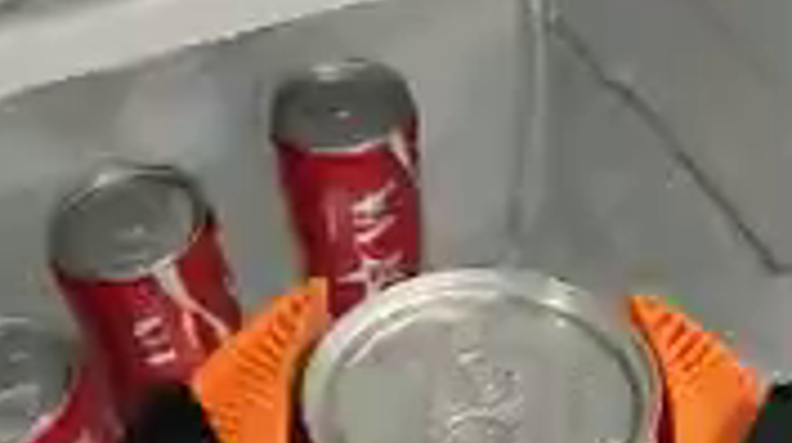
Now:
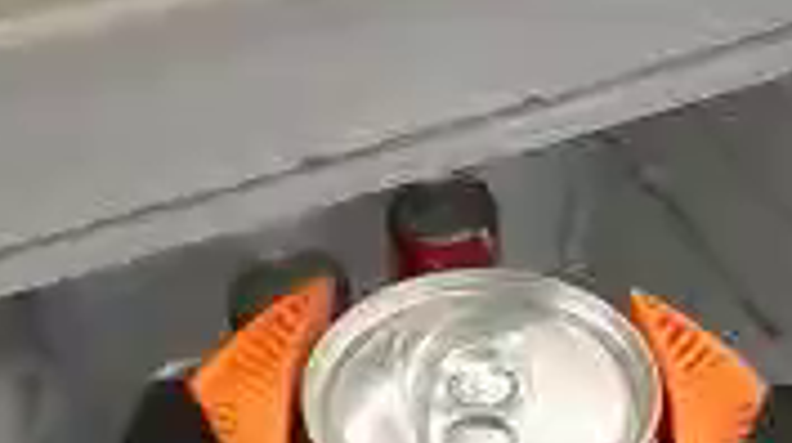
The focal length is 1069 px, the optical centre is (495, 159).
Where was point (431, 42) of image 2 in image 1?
out of view
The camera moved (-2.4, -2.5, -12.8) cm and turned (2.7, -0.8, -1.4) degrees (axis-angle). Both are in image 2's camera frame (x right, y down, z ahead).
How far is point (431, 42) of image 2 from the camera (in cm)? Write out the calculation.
Match in image 1: out of view, so can't triangulate
Depth ≈ 31.9 cm
